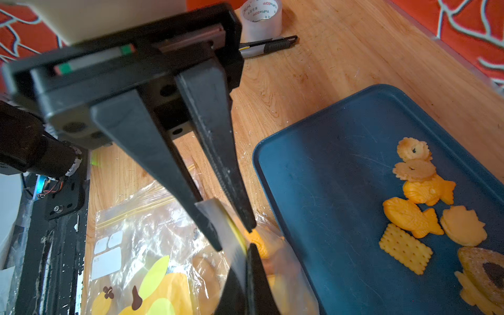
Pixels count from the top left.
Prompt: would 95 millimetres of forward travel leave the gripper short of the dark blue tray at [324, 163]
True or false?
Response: true

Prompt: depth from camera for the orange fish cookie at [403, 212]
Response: 218 millimetres

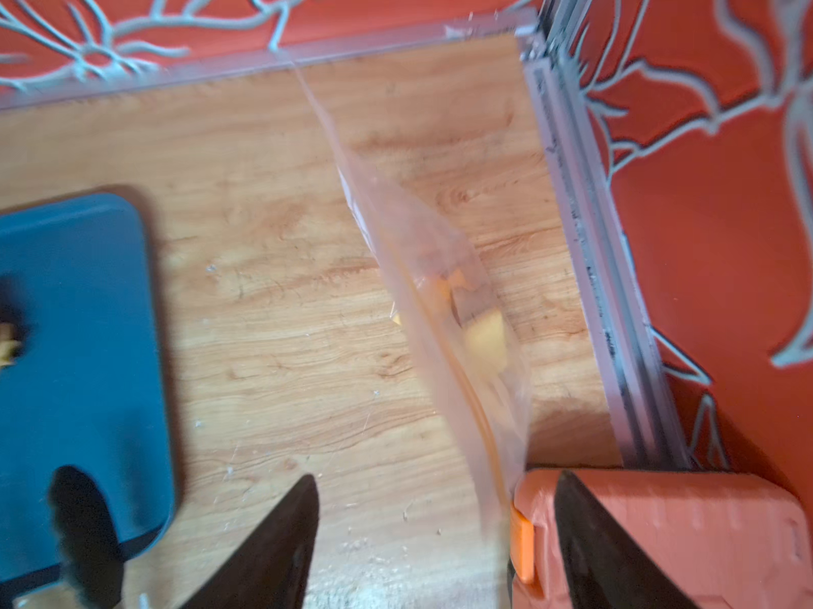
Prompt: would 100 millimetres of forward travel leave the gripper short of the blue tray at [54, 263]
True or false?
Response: true

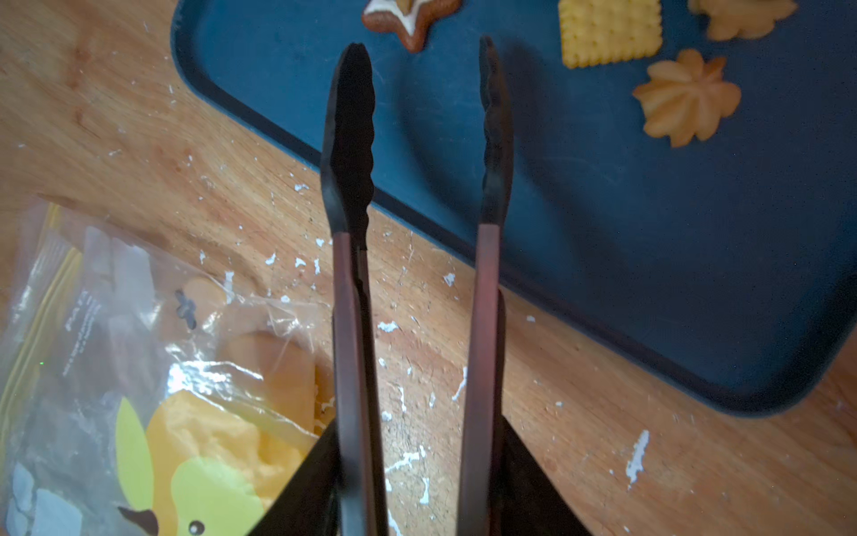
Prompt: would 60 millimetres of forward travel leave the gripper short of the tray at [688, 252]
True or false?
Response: true

